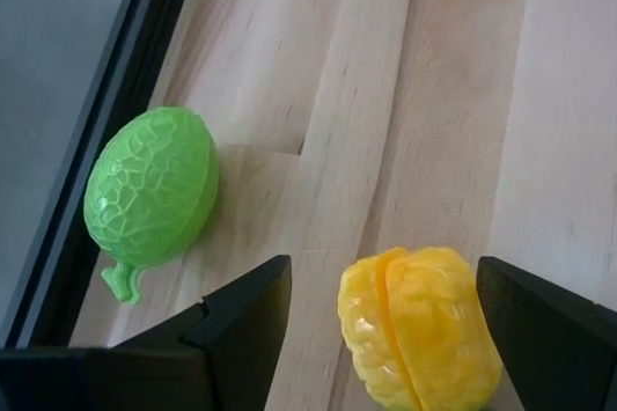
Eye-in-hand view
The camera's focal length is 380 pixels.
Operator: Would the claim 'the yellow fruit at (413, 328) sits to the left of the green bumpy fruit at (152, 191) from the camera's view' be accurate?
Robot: no
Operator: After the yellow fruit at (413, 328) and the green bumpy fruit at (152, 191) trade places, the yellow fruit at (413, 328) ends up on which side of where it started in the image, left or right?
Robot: left
